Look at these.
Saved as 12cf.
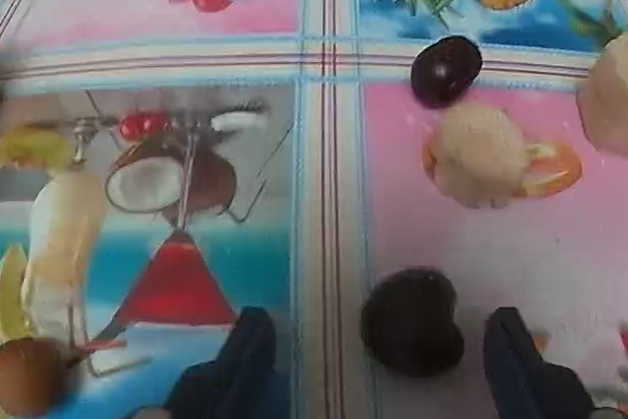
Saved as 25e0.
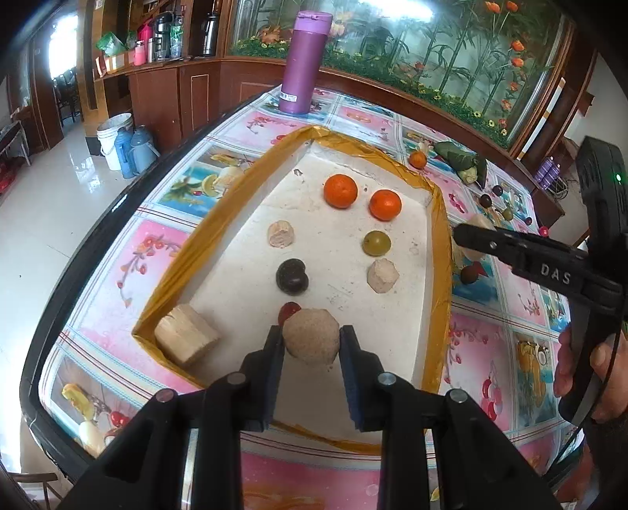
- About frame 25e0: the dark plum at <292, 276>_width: 2 cm.
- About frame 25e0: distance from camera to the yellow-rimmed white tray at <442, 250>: 21 cm.
